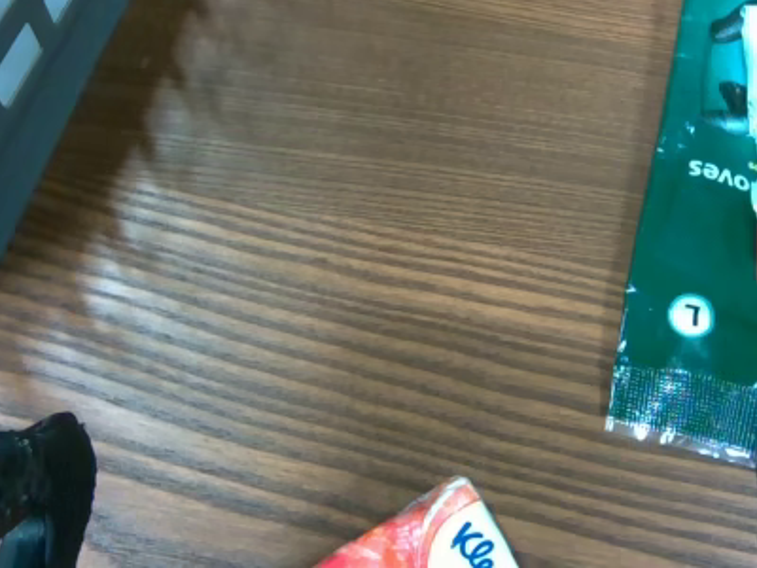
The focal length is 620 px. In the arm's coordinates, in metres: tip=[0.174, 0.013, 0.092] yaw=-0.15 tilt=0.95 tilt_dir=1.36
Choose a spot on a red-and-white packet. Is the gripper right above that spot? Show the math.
Red-and-white packet: at (441, 536)
Where the gripper would land: (406, 500)
Offset right in the image ≈ 0.010 m
Offset up in the image ≈ -0.011 m
Image right, in the arm's axes = (cos(yaw), sin(yaw)) = (cos(-0.15), sin(-0.15)) = (0.989, -0.149)
Image up, in the arm's axes = (-sin(yaw), cos(yaw)) = (0.149, 0.989)
Move = offset right × image right + offset up × image up = 0.010 × (0.989, -0.149) + (-0.011) × (0.149, 0.989) = (0.008, -0.012) m
Target = tip + move = (0.174, 0.013) + (0.008, -0.012) = (0.182, 0.001) m
Length of the move = √(0.008² + (-0.012)²) = 0.014 m
Lined up (within 0.02 m)? 0.014 < 0.02, so yes
